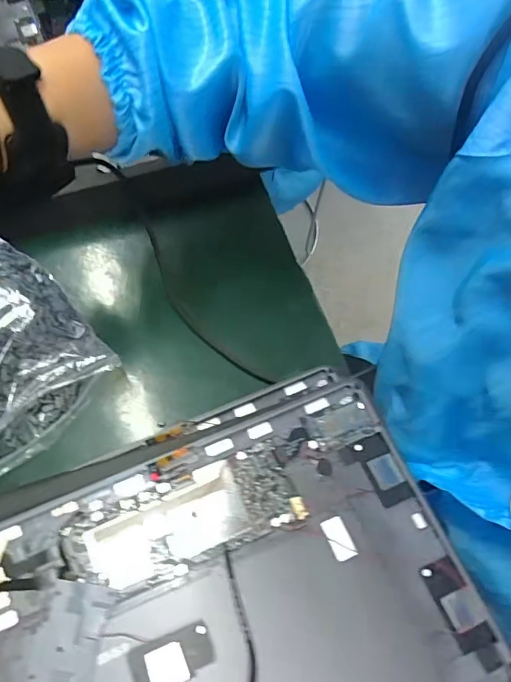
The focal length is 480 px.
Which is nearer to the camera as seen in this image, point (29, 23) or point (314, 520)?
point (314, 520)

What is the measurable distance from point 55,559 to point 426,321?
0.239 metres

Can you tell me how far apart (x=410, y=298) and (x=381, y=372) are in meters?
0.063

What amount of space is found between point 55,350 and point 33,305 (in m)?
0.043

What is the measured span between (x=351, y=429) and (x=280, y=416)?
0.131ft

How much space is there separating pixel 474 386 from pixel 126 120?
0.244 meters

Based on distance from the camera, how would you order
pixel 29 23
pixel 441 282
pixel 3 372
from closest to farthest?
pixel 441 282
pixel 3 372
pixel 29 23

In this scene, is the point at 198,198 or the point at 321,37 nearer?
the point at 321,37

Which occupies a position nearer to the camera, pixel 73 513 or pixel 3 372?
pixel 73 513

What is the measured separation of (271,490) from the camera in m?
0.260

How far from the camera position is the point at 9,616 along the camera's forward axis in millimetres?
220

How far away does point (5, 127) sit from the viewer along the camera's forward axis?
22.7 centimetres

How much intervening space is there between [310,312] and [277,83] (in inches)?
7.57

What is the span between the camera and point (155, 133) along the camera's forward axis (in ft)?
0.889

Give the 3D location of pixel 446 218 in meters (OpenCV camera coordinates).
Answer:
(0.095, -0.062, 0.260)

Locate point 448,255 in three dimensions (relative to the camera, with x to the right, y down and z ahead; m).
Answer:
(0.099, -0.045, 0.268)

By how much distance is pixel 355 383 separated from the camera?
0.941 feet

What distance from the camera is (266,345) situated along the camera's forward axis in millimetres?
404

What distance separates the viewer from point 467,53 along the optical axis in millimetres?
225

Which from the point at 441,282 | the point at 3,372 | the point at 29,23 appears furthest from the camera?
the point at 29,23

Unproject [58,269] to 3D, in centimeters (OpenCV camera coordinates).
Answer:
(-18.4, -6.6, 42.0)

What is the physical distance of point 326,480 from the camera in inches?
10.55

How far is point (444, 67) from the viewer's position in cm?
23.2
